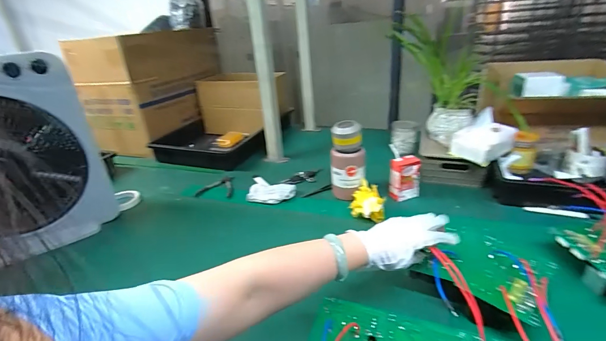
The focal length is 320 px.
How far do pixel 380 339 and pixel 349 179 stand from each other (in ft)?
1.432

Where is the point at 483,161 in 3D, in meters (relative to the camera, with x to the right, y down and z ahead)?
(0.445, -0.022, 0.782)

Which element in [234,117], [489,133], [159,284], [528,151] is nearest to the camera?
[159,284]

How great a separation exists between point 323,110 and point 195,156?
117.0 centimetres

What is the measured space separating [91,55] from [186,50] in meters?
0.316

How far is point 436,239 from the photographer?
50.9 centimetres

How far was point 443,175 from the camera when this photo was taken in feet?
2.867

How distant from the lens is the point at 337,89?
206.3 cm

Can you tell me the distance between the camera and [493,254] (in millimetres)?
545

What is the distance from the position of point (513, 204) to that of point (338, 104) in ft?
4.687

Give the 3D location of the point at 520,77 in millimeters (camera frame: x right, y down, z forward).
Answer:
(684, -292, 998)

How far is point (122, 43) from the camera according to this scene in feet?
3.293

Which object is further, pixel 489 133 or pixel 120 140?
pixel 120 140

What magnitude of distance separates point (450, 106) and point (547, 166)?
0.321 metres

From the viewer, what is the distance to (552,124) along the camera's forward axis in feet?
3.017

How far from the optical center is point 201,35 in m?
1.224

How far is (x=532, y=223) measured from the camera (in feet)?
2.300

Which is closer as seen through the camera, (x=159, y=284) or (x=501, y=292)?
(x=159, y=284)

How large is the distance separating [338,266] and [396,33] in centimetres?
78.9

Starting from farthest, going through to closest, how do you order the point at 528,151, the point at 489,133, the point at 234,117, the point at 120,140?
the point at 234,117 → the point at 120,140 → the point at 528,151 → the point at 489,133

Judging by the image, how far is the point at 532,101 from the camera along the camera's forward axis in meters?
0.852

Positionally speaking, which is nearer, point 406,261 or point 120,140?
point 406,261

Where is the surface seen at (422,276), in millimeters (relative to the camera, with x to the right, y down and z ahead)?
(218, 193, 576)
